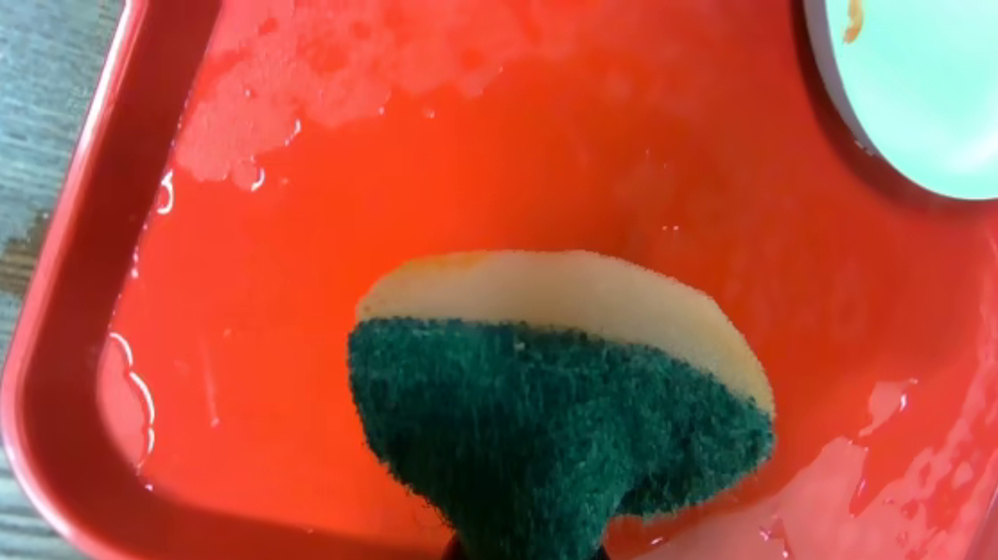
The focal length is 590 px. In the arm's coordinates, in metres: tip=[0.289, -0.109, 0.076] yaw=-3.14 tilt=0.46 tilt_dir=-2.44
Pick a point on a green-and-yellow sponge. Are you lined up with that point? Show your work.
Green-and-yellow sponge: at (555, 404)
Where the gripper would land: (420, 389)
Error right in the picture ≈ -0.005 m (measured parallel to the ground, though from here the point appears right of the landing spot)
Error up in the picture ≈ 0.029 m (measured parallel to the ground, though from here the point appears below the landing spot)
Picture right, in the arm's axes = (cos(yaw), sin(yaw)) = (cos(-3.14), sin(-3.14)) = (-1.000, -0.002)
Picture up, in the arm's axes = (-sin(yaw), cos(yaw)) = (0.002, -1.000)
Move = error right * picture right + error up * picture up = -0.005 * (-1.000, -0.002) + 0.029 * (0.002, -1.000) = (0.005, -0.029) m
Target = tip + move = (0.289, -0.109) + (0.005, -0.029) = (0.294, -0.138) m
Distance to move = sqrt(0.005^2 + (-0.029)^2) = 0.029 m
Lined up (within 0.02 m)? 0.029 >= 0.02, so no
